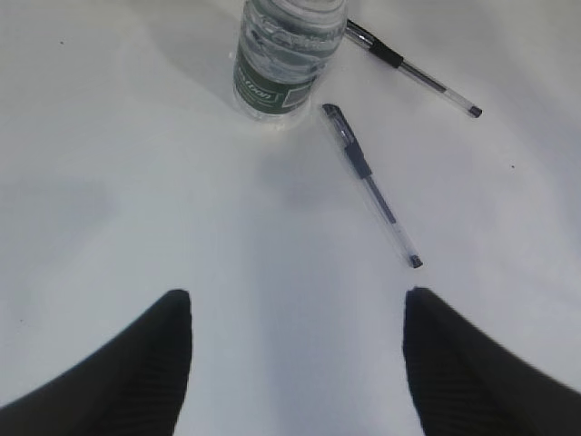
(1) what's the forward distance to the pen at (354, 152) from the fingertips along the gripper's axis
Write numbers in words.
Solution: ten inches
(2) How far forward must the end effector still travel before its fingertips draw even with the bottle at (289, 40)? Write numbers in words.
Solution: six inches
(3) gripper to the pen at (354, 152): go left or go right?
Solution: right
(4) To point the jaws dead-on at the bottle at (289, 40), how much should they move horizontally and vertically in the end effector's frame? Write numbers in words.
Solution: left: zero inches / up: three inches
